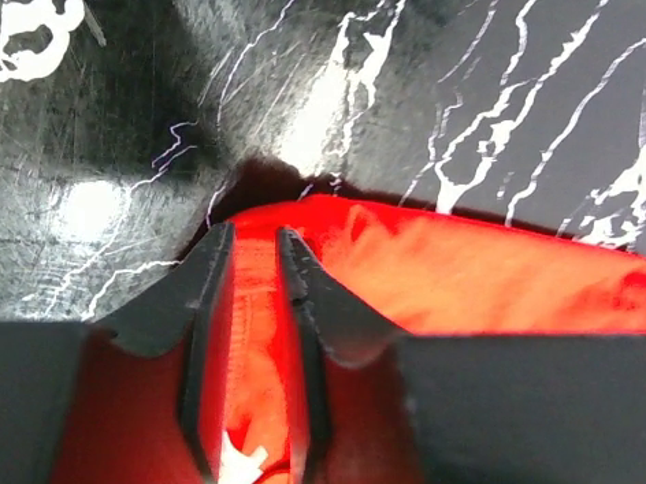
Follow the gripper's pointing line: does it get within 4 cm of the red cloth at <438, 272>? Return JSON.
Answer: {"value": false}
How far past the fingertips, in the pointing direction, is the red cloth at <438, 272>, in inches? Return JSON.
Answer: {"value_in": 0.8}
